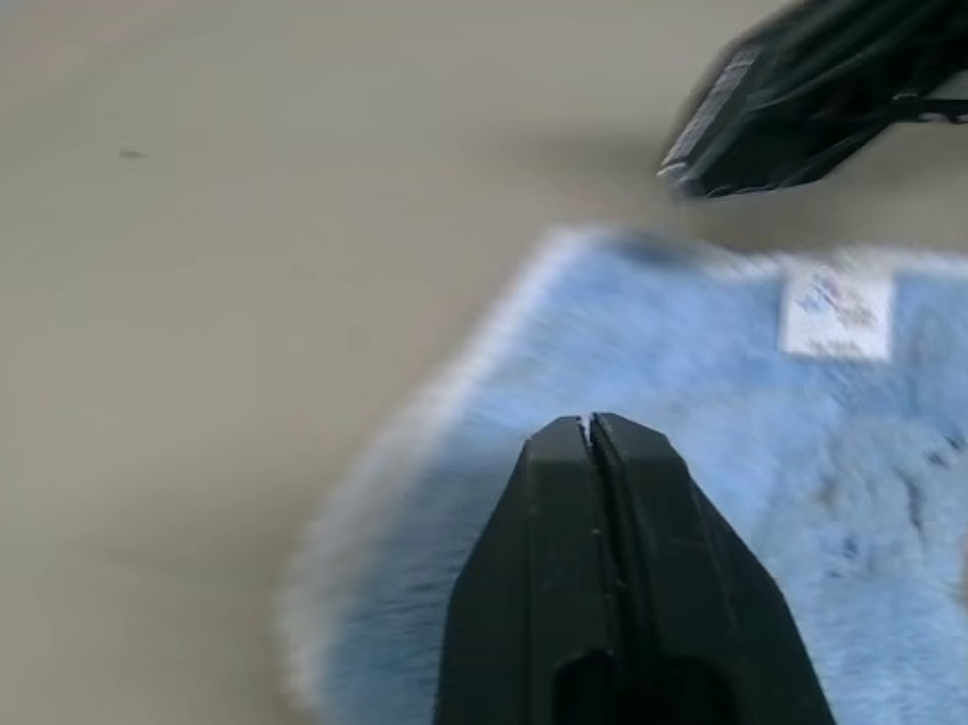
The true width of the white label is 0.9 inches.
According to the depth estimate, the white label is 6.2 inches from the camera.
